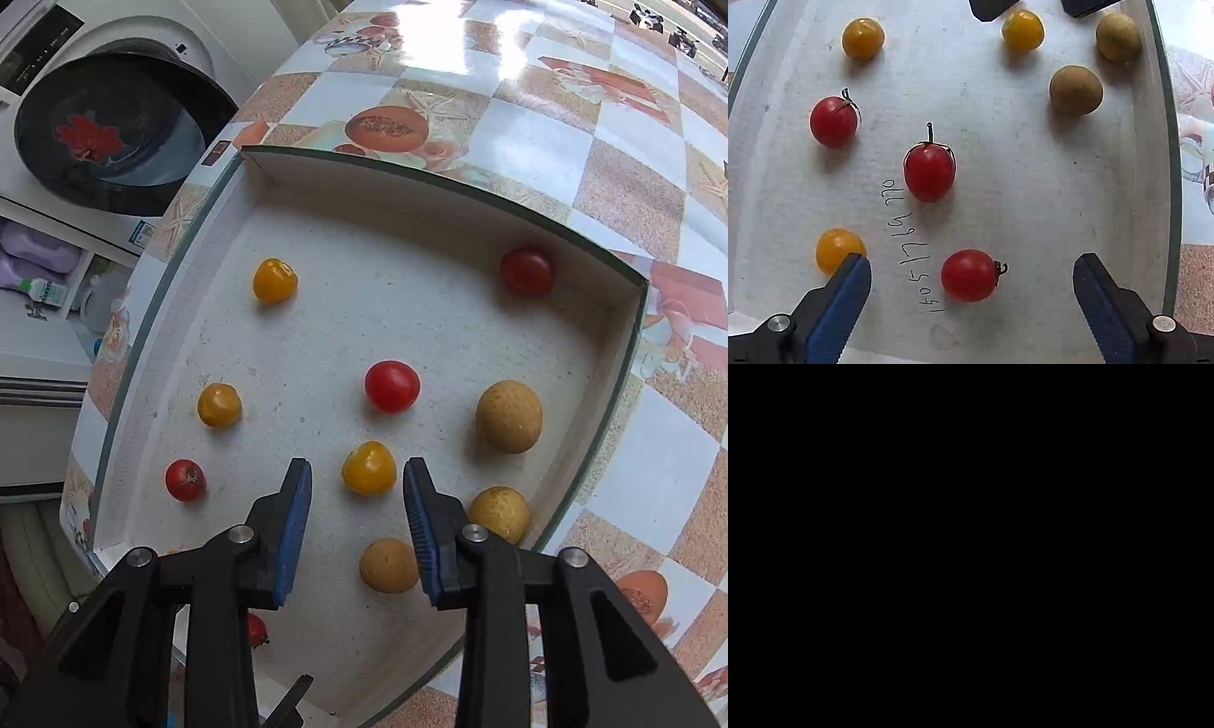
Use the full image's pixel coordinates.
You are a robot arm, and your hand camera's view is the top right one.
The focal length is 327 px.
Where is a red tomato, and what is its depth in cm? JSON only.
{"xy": [970, 275], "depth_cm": 12.1}
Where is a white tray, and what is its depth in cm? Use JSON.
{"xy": [1128, 211], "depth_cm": 14.6}
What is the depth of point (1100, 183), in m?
0.148
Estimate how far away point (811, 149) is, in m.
0.148
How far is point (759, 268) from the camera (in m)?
0.134
